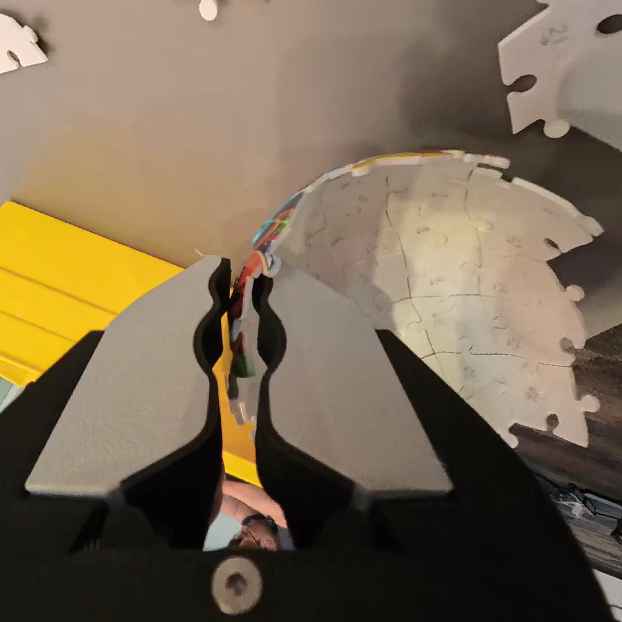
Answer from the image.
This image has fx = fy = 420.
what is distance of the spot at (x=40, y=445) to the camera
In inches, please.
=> around 2.5 inches
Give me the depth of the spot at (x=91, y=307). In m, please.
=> around 0.242 metres
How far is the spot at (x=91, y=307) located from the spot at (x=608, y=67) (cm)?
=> around 25.0 centimetres
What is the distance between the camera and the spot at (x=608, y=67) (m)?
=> around 0.093 metres
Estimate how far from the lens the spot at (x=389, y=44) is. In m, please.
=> around 0.120 metres
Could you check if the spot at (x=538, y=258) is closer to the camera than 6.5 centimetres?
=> no
